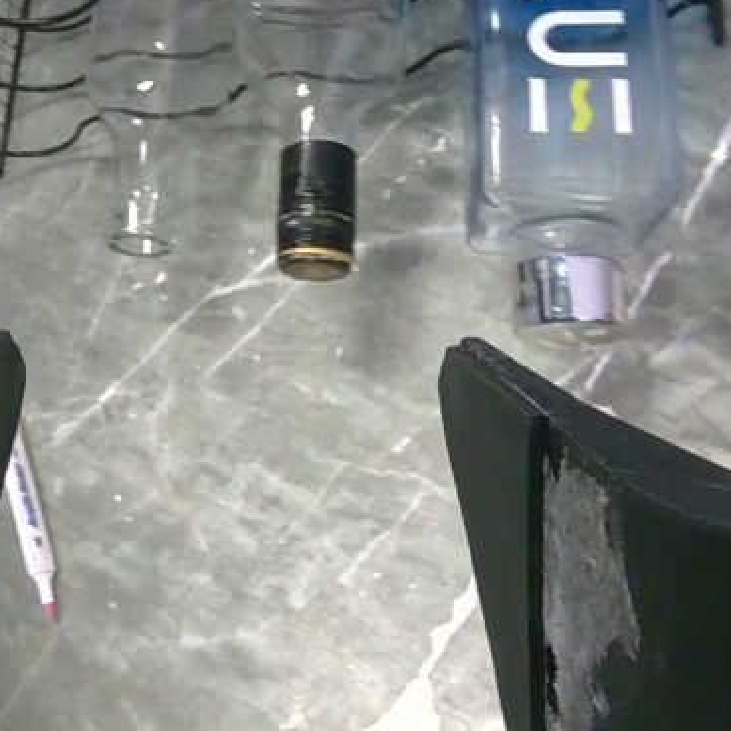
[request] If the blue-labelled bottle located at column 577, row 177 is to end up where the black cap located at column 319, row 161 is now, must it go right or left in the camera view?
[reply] Left
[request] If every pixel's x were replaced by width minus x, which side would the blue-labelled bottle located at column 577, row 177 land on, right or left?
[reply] Left
